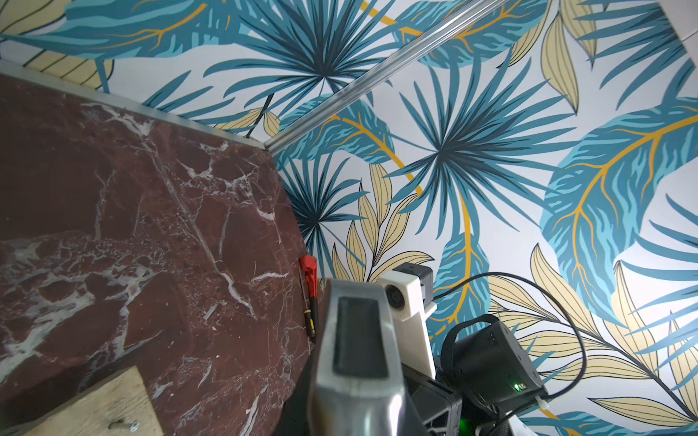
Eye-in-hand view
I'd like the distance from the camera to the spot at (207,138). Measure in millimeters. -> About 549 mm.
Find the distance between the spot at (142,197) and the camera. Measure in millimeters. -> Its depth is about 379 mm.
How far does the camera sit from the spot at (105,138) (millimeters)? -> Estimated at 362 mm.
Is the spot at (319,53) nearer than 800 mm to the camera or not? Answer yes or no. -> yes
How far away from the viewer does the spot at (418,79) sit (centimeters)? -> Its depth is about 65.3 cm.
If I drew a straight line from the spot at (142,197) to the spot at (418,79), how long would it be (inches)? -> That's roughly 25.8 in.
